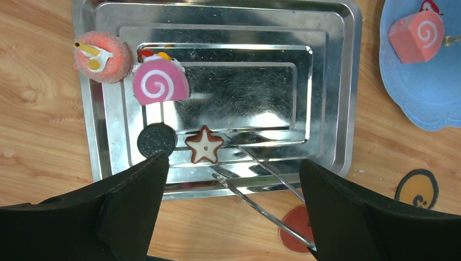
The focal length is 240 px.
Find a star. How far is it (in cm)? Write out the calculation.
Location: (205, 144)
Edge pixels: (185, 144), (223, 144)
Size in the image = 223 - 185 = 38 px
Physical size ≈ 4.8 cm
Distance from the camera = focal length × physical size / size in the image = 240 × 4.8 / 38 = 30.3 cm
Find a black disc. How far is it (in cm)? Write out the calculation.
Location: (156, 141)
Edge pixels: (137, 142), (176, 138)
Size in the image = √((176 - 137)² + (142 - 138)²) = 39 px
Physical size ≈ 4.7 cm
Distance from the camera = focal length × physical size / size in the image = 240 × 4.7 / 39 = 28.9 cm
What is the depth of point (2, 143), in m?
0.270
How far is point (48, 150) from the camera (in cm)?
28.0
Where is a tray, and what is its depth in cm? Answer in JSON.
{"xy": [337, 109], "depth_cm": 33.3}
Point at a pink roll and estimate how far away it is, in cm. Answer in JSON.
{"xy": [161, 81], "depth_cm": 25.4}
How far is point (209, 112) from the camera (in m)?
0.304
